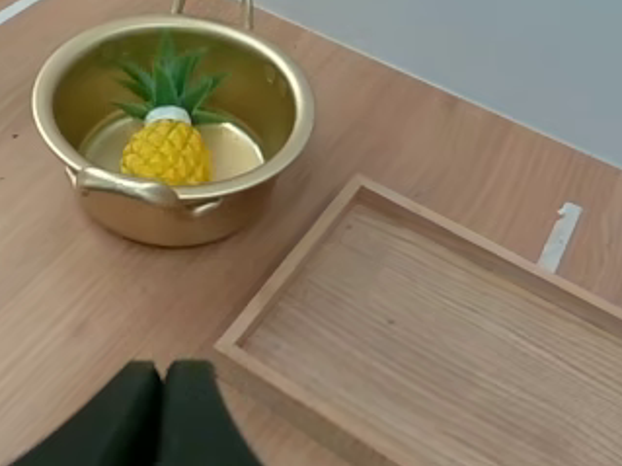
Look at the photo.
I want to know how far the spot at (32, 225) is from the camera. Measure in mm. Somewhere near 449 mm.
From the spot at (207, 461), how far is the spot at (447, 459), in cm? About 32.5 cm.
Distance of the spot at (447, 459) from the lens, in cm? The spot at (447, 459) sits about 38.6 cm away.
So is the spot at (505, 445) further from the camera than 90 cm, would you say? No.
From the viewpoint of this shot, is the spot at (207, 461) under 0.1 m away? Yes.
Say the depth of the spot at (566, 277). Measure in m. It's about 0.486 m away.
